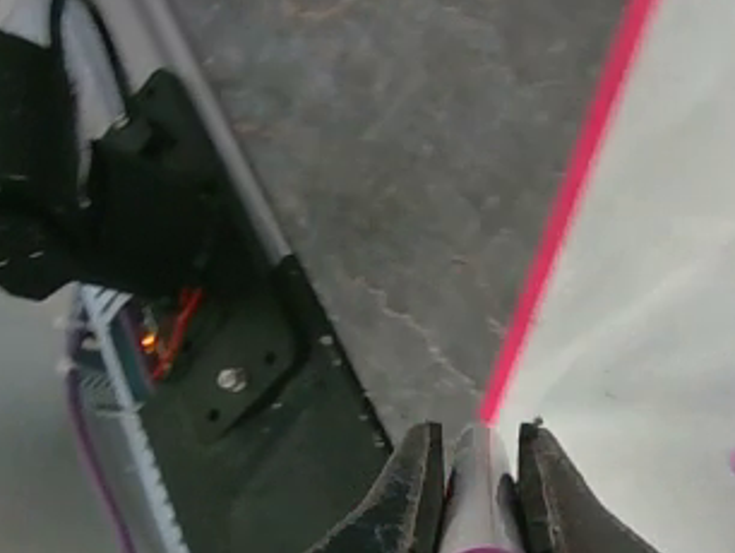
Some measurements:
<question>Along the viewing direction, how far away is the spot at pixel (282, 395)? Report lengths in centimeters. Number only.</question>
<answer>40.9</answer>
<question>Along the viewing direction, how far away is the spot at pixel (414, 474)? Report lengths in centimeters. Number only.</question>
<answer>12.0</answer>
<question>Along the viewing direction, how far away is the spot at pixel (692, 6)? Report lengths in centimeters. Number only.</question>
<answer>16.4</answer>
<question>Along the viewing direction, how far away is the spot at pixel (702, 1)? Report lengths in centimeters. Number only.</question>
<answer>16.2</answer>
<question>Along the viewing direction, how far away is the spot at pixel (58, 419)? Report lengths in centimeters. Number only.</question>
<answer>52.0</answer>
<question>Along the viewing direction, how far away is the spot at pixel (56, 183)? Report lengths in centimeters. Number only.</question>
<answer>36.2</answer>
